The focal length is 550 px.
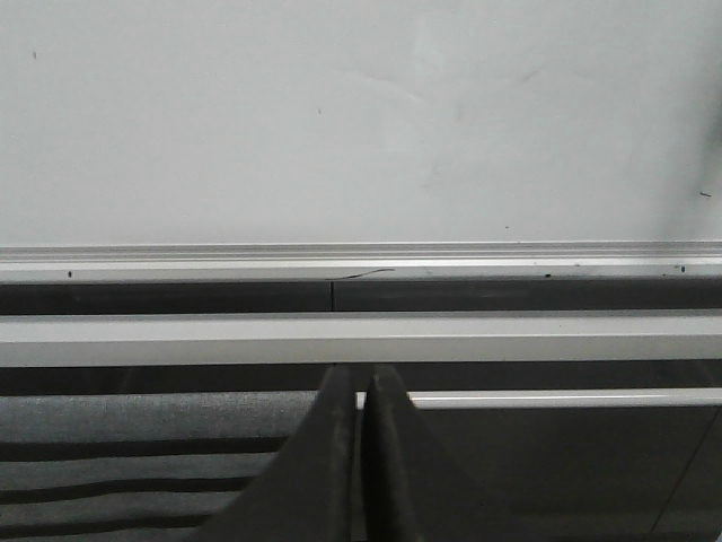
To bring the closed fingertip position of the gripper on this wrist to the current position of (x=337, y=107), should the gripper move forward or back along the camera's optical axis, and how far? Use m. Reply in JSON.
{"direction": "forward", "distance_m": 0.099}

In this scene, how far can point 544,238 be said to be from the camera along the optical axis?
255 mm

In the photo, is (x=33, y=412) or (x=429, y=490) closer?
(x=429, y=490)

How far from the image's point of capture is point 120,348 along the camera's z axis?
0.918 feet

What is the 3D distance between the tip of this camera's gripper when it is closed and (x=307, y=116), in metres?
0.13

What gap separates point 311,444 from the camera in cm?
8.2

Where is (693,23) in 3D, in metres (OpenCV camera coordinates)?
(0.118, -0.080, 0.200)

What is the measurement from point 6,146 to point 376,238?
6.07 inches

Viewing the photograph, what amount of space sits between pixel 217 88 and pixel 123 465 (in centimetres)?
24.7

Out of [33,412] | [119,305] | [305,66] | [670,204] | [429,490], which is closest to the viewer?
[429,490]

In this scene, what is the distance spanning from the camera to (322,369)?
30.8 cm

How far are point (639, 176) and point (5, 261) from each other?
28.2 centimetres

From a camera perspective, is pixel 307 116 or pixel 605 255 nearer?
pixel 307 116

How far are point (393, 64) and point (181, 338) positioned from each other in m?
0.17

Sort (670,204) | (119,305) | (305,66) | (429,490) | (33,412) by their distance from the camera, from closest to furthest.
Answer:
(429,490) < (305,66) < (670,204) < (119,305) < (33,412)

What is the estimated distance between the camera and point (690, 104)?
0.22 meters

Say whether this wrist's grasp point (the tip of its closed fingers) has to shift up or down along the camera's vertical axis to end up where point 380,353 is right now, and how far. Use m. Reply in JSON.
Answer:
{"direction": "down", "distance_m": 0.022}

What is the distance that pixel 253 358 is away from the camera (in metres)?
0.29

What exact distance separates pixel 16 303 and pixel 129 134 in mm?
115

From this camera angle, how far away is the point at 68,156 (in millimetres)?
225

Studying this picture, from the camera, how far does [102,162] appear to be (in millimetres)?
226

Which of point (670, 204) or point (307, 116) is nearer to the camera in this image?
point (307, 116)

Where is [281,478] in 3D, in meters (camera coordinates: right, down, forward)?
(-0.011, 0.030, 0.074)

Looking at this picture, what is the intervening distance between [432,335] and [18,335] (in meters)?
0.21

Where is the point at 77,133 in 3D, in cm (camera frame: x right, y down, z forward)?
(-11.1, -4.5, 21.9)

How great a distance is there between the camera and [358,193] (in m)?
0.24

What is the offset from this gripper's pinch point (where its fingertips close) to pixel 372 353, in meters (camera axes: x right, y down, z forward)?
(0.006, 0.022, 0.176)
